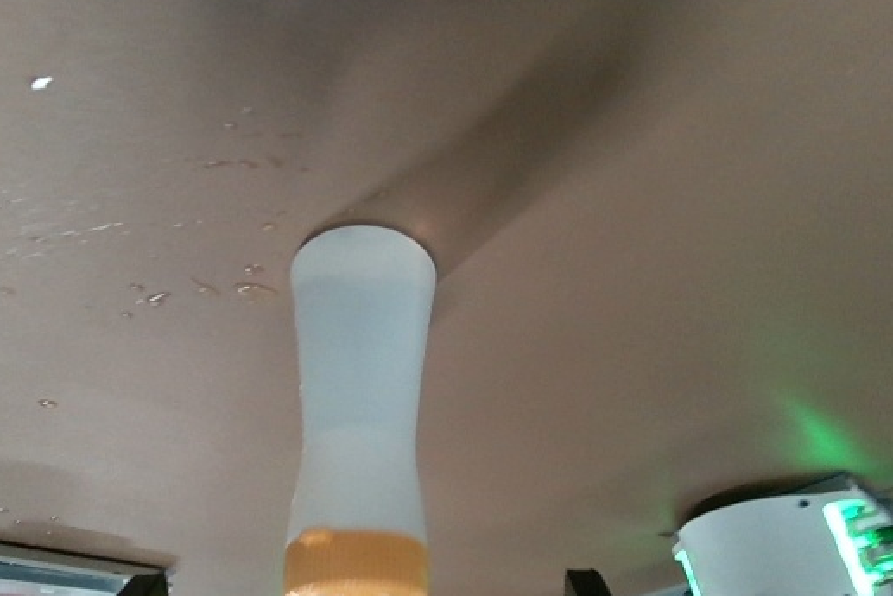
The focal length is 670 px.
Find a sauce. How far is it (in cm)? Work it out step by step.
Pixel: (356, 474)
Edges: (297, 479), (418, 482)
Size in pixels = √((418 - 297)² + (482 - 479)²) = 121 px
Actual size ≈ 4.6 cm
Distance from the camera = focal length · actual size / size in pixels = 670 · 4.6 / 121 = 25.5 cm
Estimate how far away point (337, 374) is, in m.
0.271
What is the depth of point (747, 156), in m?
0.278
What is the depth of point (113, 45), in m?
0.232
